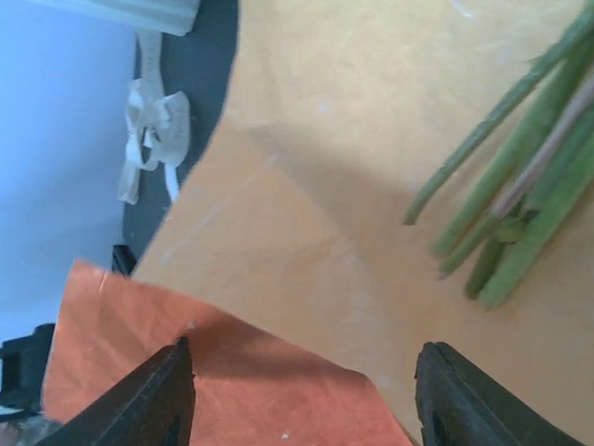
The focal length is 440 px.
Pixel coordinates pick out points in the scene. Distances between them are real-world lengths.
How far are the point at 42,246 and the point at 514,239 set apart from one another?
2.588ft

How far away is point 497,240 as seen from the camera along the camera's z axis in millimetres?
148

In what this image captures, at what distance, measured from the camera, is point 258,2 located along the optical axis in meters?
0.302

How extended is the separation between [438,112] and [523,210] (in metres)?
0.054

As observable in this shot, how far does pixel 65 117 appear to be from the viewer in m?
0.705

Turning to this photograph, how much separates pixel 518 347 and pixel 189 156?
0.359 metres

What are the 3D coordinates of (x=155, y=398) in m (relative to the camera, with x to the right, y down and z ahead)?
(-0.023, 0.029, 0.072)

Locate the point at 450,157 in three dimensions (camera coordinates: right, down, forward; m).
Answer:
(0.058, -0.024, 0.164)

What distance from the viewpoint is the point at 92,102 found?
718mm

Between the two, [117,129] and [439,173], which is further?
[117,129]

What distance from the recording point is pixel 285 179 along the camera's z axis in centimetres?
26.9

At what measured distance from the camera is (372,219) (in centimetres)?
20.1

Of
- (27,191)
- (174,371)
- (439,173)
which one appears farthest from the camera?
(27,191)

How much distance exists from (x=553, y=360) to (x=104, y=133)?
29.77 inches

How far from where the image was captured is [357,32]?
0.692 feet

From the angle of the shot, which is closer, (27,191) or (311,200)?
(311,200)

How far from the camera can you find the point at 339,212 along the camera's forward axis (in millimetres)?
222

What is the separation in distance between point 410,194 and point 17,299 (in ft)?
2.587

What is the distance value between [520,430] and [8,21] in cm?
80.2

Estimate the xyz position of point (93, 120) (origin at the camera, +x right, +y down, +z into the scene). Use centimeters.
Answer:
(-34.1, -17.1, 72.7)

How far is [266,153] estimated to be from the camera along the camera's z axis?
29.0cm

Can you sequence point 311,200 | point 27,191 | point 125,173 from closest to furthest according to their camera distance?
point 311,200, point 125,173, point 27,191

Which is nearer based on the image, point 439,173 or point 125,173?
point 439,173
